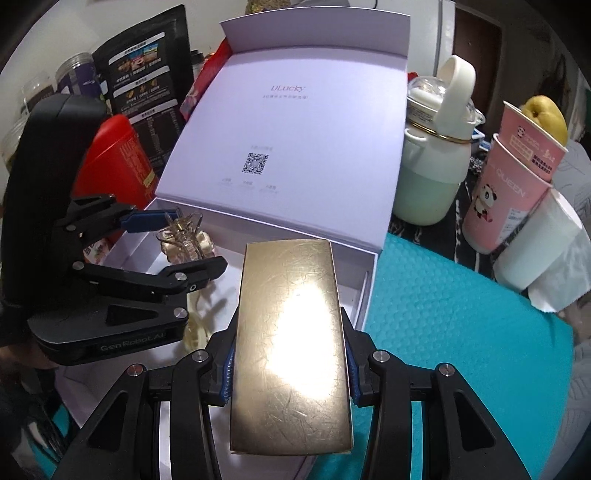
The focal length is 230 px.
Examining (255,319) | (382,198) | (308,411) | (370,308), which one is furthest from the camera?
(370,308)

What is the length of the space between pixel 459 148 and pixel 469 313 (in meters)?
0.15

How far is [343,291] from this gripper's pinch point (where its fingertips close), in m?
0.07

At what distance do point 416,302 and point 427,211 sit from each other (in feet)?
0.33

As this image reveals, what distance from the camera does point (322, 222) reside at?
0.15m

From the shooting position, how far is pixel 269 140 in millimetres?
173

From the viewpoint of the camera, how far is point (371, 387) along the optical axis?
64mm

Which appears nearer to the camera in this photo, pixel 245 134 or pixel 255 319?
pixel 255 319

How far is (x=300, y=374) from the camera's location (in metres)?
0.07

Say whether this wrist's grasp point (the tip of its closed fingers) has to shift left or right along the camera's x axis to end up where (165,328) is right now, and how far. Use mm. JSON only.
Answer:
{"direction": "left", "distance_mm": 60}

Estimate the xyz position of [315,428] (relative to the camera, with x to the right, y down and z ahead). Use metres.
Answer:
(0.008, 0.061, 0.062)

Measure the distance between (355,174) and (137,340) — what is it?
0.550 feet

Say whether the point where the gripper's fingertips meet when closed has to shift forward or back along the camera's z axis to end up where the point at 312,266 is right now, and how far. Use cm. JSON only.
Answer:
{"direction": "back", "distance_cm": 2.8}

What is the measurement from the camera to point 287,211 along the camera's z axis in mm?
162

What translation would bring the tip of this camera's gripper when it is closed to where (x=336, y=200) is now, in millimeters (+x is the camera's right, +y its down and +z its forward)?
(31, -73, 25)

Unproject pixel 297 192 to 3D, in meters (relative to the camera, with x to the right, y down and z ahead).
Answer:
(0.005, -0.043, 0.162)

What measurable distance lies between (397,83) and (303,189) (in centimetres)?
14.3

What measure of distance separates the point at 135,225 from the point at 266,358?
0.473ft

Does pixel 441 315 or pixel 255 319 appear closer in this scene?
pixel 255 319

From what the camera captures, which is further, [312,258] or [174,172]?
[174,172]

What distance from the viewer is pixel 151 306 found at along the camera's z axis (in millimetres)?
93

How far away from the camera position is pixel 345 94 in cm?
16.2

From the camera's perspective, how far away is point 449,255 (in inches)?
8.46

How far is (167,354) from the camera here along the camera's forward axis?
0.16 m

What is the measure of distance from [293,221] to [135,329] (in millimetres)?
121

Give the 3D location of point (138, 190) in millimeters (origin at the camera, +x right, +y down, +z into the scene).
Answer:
(-167, -67, 202)

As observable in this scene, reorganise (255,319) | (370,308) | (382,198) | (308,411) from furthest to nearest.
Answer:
(370,308) → (382,198) → (255,319) → (308,411)
